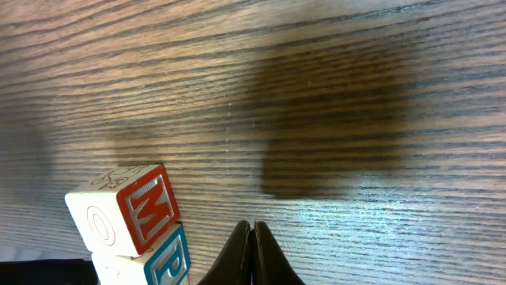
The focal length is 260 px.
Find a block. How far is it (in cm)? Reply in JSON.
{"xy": [122, 205], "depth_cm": 9.9}
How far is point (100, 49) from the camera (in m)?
0.11
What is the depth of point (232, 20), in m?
0.09
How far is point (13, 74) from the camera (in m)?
0.14
